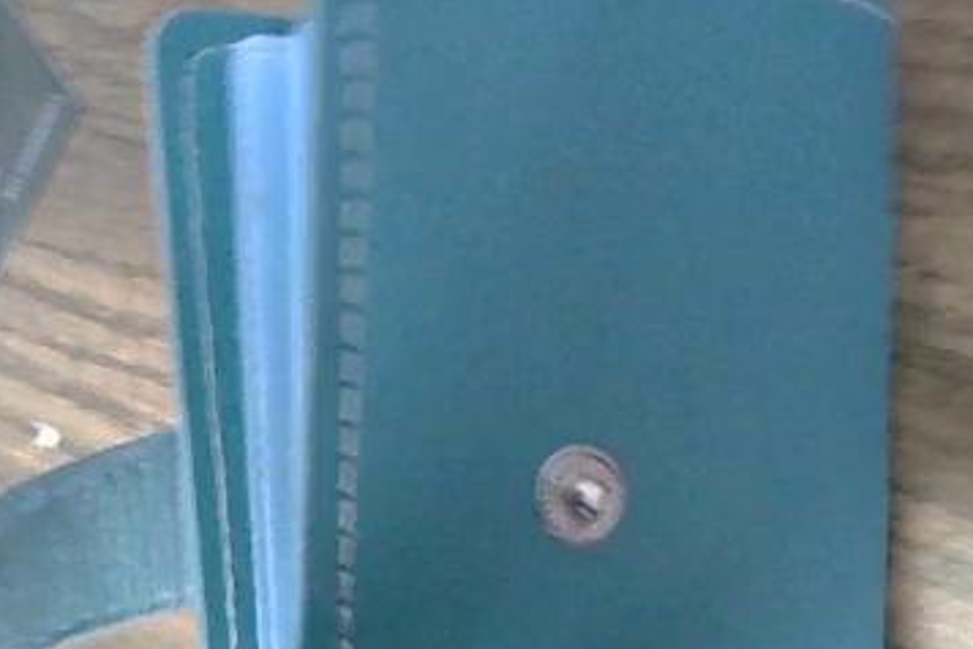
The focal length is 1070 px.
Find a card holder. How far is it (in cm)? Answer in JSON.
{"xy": [609, 418], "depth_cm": 9.5}
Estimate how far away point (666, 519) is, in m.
0.10
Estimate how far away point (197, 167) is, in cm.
10.4
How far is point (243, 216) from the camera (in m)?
0.10
